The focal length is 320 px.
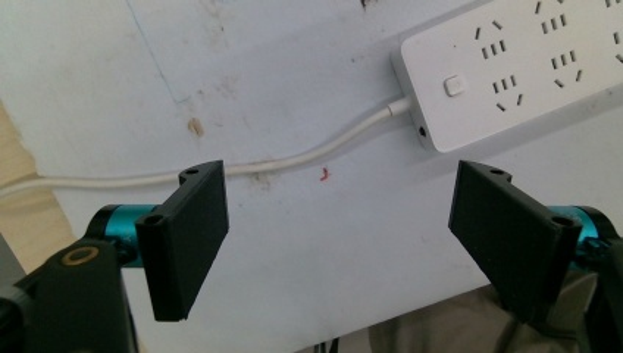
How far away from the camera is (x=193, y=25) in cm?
24.9

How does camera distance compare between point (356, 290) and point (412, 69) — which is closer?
point (412, 69)

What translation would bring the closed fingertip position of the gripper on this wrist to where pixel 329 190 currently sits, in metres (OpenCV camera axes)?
(0.006, 0.006, 0.153)

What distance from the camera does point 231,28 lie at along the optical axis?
0.249m

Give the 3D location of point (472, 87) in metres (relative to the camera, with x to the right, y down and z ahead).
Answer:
(0.113, -0.062, 0.221)

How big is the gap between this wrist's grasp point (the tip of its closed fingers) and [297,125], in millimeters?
154

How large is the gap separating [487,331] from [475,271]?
212mm

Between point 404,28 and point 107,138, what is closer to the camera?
point 404,28

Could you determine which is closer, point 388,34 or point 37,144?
point 388,34

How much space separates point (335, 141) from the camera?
253mm

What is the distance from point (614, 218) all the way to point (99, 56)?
44.3 cm

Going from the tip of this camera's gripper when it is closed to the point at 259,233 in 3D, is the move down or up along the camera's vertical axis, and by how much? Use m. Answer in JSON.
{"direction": "down", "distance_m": 0.042}

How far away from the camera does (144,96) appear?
259 mm

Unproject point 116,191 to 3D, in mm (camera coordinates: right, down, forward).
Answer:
(-165, 14, 271)

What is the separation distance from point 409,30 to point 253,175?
0.552 feet

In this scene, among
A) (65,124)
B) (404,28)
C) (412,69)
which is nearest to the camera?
(412,69)

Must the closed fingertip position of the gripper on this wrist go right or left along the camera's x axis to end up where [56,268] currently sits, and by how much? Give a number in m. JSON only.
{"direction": "left", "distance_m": 0.059}

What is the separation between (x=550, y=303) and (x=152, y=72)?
11.11 inches

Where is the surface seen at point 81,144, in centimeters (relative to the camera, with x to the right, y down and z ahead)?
(-19.3, -2.6, 26.7)

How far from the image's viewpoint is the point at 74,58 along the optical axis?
0.840ft

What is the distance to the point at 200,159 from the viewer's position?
0.265 m

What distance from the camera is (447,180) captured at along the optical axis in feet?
0.856

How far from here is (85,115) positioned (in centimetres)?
26.3

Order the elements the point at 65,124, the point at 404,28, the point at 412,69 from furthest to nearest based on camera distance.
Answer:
1. the point at 65,124
2. the point at 404,28
3. the point at 412,69

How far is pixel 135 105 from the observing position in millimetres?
260

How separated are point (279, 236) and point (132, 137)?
148 millimetres

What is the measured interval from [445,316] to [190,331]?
31.1cm
